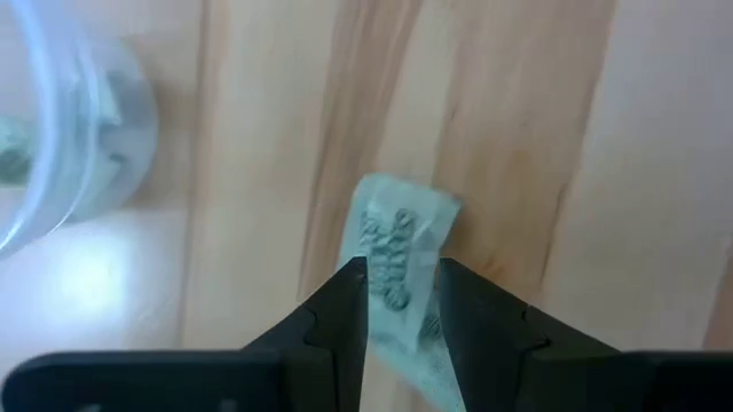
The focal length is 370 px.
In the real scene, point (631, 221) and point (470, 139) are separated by 5 centimeters, point to point.
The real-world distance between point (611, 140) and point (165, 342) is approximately 19 centimeters.
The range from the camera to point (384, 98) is 13 centimeters.
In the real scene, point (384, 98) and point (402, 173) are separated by 3 centimeters, point to point.
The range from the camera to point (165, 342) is 17 centimeters.
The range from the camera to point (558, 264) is 12 centimeters.
